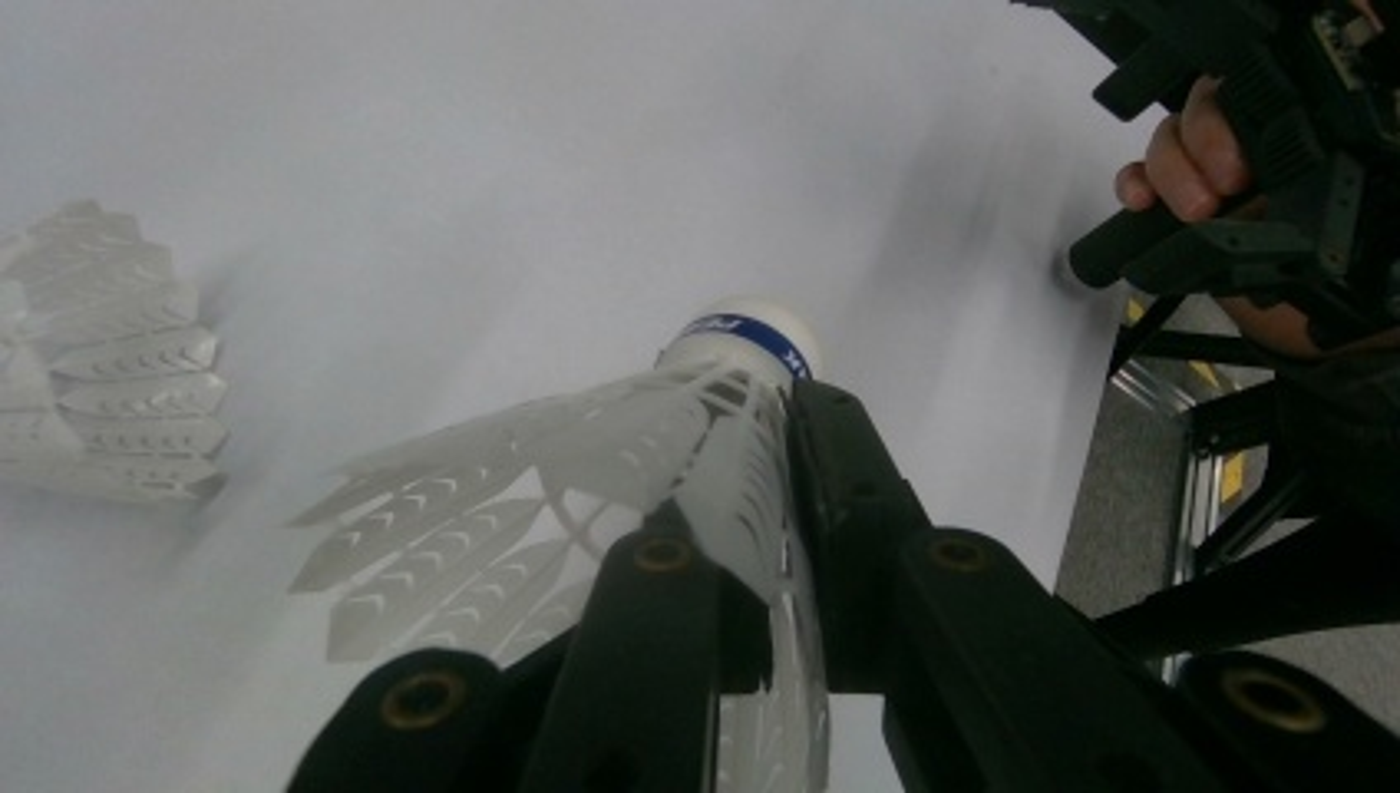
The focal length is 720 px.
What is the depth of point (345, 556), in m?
0.182
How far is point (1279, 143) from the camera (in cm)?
21.6
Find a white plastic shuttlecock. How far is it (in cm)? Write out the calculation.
Position in the image: (113, 434)
Endpoints: (112, 216), (112, 497)
Apparent span = 497 - 216 = 281 px
Real span ≈ 6.0 cm
Depth = focal length * real span / apparent span = 720 * 6.0 / 281 = 15.4 cm
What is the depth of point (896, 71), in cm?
33.6
